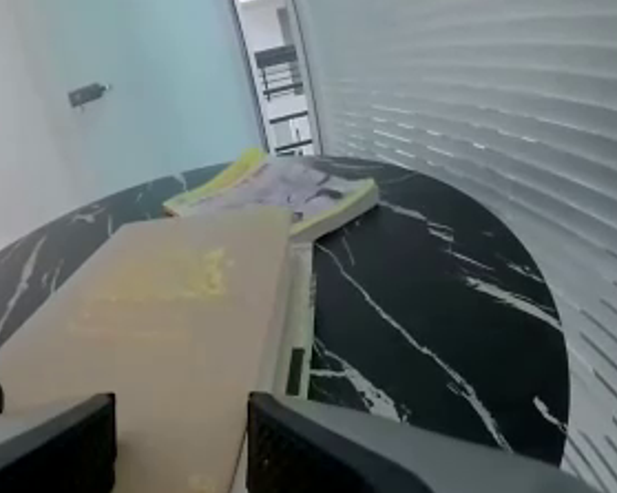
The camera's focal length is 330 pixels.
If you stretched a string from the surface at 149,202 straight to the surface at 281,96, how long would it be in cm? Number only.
150.4
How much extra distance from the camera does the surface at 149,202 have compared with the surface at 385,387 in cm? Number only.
33.9
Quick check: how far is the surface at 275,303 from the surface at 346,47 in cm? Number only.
58.4
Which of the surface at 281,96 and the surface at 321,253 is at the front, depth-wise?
surface at 321,253
